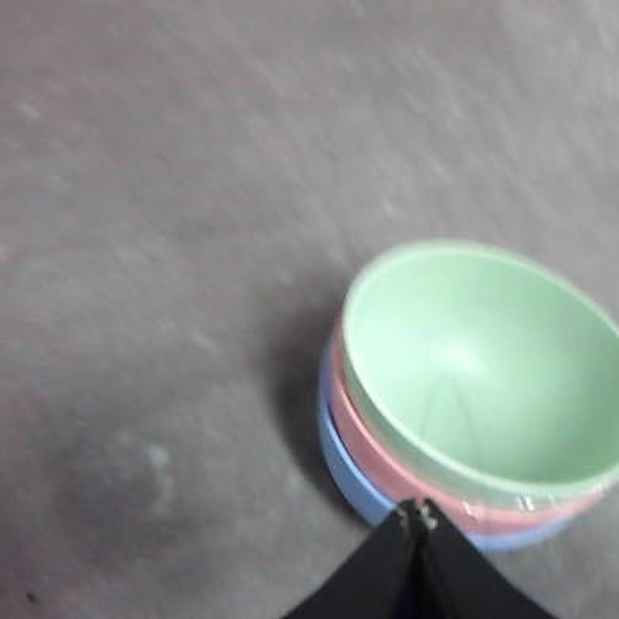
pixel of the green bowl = (x=493, y=370)
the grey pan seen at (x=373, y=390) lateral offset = No grey pan visible
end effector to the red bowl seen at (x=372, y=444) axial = 6.3 in
